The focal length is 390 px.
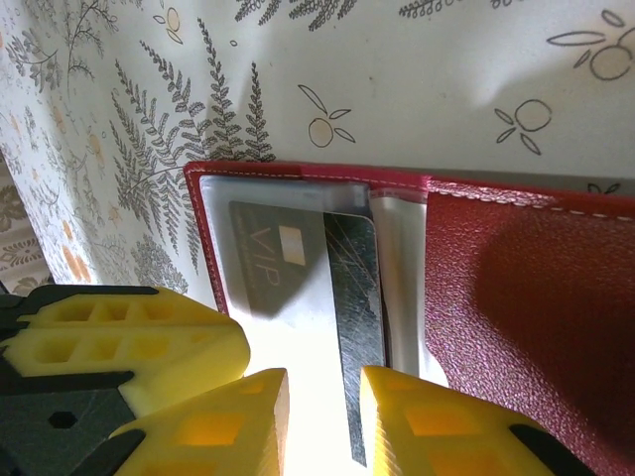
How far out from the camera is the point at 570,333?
0.07 metres

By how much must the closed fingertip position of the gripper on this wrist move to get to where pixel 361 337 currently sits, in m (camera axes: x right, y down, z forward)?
(0.010, -0.008, 0.012)

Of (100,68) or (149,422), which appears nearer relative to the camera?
(149,422)

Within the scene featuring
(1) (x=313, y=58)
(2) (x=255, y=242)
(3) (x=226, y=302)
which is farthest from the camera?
(3) (x=226, y=302)

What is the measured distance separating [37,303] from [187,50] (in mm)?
97

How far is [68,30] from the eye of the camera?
0.19 metres

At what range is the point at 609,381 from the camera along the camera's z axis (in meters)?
0.07

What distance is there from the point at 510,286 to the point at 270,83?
0.08m

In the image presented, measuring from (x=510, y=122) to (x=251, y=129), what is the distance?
7.8cm

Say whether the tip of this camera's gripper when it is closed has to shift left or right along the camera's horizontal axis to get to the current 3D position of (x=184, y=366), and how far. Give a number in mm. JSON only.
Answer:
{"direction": "left", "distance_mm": 39}

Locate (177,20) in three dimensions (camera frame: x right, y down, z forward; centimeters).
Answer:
(-4.9, -7.4, 13.0)

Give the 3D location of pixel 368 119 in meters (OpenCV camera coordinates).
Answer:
(0.011, -0.028, 0.092)

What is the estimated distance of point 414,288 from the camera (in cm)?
9.1

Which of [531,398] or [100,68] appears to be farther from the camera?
[100,68]

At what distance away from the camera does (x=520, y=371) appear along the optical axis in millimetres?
80

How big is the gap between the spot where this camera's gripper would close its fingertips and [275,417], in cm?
2.6

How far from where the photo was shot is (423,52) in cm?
7.8

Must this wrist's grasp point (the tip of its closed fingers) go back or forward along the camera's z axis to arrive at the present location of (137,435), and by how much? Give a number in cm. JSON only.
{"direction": "back", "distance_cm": 3.2}

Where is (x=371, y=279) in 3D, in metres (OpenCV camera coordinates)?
(0.013, 0.010, 0.096)

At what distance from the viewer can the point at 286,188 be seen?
0.11 meters

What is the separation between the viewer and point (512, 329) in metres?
0.08

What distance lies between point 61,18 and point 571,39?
232 mm

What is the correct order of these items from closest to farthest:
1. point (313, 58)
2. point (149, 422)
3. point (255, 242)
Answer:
point (149, 422), point (313, 58), point (255, 242)

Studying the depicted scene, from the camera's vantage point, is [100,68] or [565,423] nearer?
[565,423]

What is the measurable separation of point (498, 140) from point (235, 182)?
77 millimetres

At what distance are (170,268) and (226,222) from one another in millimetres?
101

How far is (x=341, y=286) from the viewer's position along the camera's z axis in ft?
0.34
